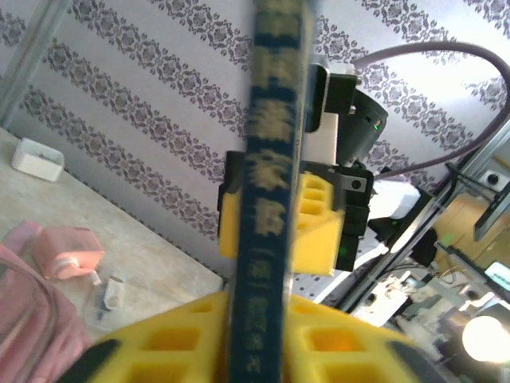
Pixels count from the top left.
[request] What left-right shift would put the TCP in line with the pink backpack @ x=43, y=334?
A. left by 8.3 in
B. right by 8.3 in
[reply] A. left by 8.3 in
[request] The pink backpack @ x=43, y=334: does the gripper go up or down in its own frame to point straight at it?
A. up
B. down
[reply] B. down
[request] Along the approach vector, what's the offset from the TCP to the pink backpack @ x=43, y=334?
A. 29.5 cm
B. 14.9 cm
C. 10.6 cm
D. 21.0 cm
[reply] B. 14.9 cm
